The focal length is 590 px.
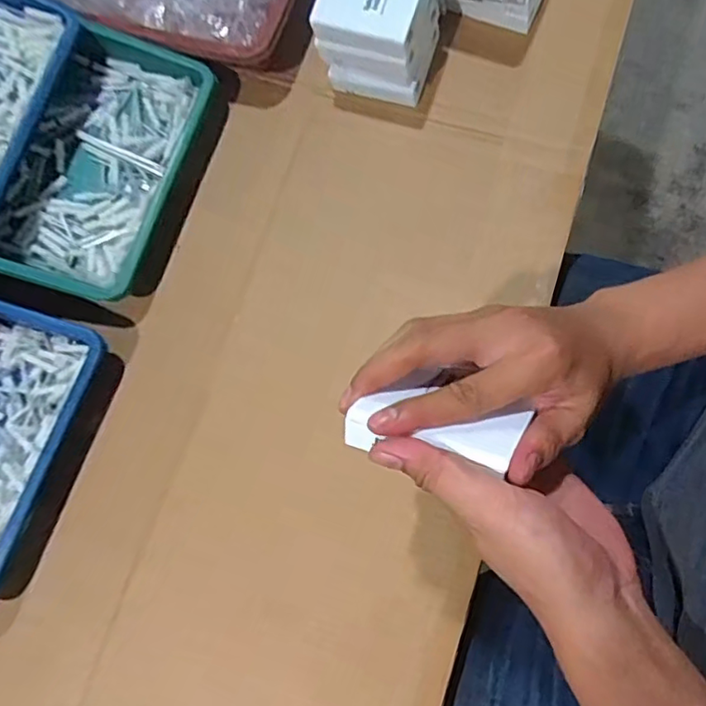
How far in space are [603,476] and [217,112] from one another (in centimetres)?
51.1

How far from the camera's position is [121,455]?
53.5 centimetres

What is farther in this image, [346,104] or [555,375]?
[346,104]

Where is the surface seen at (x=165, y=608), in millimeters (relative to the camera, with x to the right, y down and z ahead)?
(-137, 199, 503)

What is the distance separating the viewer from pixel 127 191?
0.594m

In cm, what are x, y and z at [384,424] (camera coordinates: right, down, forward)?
(1.8, 3.5, 28.8)

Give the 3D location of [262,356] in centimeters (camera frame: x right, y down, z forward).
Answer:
(-7.3, 0.4, 56.4)

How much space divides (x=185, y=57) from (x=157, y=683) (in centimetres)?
53.2

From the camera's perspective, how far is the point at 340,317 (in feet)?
1.871

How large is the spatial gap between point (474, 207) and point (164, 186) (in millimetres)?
286

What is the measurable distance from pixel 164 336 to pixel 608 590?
0.430m

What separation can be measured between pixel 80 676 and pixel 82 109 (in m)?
0.483

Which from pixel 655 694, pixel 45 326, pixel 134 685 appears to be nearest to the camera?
pixel 655 694

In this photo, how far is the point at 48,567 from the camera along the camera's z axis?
53.7 cm

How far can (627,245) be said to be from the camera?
1217 millimetres

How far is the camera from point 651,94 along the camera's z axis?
123.9 centimetres

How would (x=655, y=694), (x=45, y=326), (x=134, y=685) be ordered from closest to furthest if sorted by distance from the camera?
(x=655, y=694), (x=134, y=685), (x=45, y=326)

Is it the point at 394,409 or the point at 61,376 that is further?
the point at 61,376

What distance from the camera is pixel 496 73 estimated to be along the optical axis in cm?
56.5

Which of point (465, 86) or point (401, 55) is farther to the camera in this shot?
point (465, 86)

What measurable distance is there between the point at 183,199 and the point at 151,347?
0.553 feet

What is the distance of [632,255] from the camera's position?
1221 mm

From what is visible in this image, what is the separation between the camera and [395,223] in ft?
1.894
